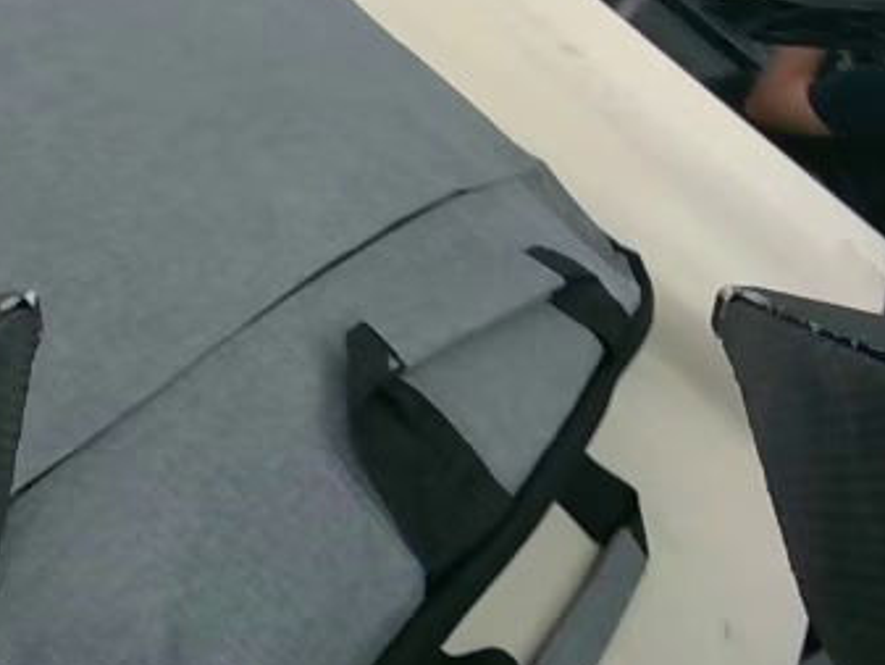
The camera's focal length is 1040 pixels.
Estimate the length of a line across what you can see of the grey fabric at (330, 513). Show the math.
Actual size ≈ 8.1 cm
Edges: (170, 387), (421, 585)
Size in pixels = sqrt((421 - 170)^2 + (585 - 387)^2) = 320 px
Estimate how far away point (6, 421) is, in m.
0.097
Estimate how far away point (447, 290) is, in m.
0.350
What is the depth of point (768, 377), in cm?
9.3
